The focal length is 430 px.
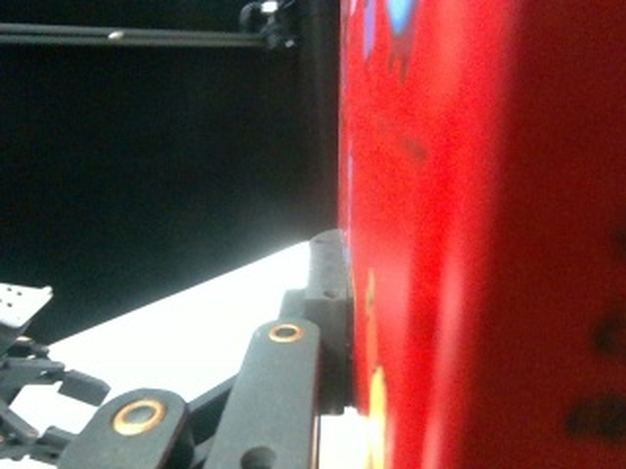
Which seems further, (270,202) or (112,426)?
(270,202)

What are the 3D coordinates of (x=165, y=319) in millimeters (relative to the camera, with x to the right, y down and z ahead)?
(-177, 103, 518)

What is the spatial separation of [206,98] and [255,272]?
85.4cm

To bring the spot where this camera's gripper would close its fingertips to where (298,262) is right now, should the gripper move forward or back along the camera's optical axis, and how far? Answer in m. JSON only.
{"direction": "forward", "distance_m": 0.534}

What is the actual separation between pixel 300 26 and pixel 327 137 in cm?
39.0

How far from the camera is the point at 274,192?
1551 millimetres

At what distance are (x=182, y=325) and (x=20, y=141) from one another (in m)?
0.788

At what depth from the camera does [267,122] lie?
147.0 centimetres

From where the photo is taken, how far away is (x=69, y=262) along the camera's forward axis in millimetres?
1115

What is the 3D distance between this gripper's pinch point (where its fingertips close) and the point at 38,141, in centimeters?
114.7

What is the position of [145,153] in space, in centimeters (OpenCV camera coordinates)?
(-46.6, -22.7, 120.2)

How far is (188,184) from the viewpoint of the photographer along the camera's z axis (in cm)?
131.0

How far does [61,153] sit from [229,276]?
0.713 meters

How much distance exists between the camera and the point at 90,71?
42.17 inches

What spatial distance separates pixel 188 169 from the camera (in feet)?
4.265

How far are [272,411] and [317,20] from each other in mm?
1566

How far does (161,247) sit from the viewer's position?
128.1 centimetres

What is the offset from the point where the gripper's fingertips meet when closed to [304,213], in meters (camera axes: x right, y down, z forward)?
(-0.045, -0.087, 1.555)

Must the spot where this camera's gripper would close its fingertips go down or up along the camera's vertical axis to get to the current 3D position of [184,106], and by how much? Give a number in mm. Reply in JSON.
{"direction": "up", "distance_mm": 382}

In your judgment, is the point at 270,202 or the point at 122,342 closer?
the point at 122,342

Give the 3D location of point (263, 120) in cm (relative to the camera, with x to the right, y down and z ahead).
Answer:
(-16.9, -39.1, 146.0)

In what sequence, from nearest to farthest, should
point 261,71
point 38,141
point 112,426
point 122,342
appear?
1. point 112,426
2. point 122,342
3. point 38,141
4. point 261,71

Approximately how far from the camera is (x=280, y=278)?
1.975 feet

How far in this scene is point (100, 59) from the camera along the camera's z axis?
108.2 centimetres

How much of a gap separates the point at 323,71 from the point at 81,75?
76.9cm

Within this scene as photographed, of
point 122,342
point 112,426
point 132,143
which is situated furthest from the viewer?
point 132,143

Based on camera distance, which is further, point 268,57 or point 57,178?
point 268,57
